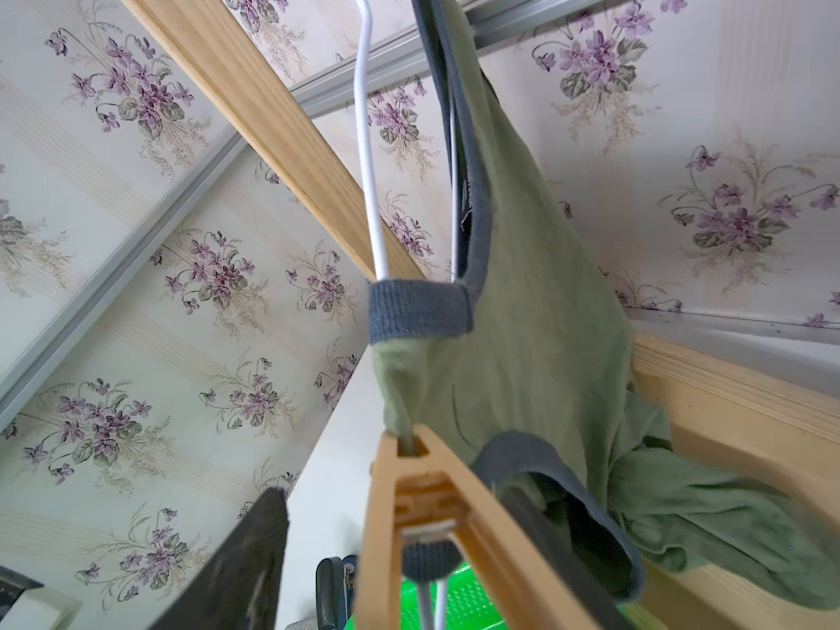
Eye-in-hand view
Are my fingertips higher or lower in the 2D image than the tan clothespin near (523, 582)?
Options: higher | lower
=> higher
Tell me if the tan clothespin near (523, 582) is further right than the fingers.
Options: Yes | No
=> Yes
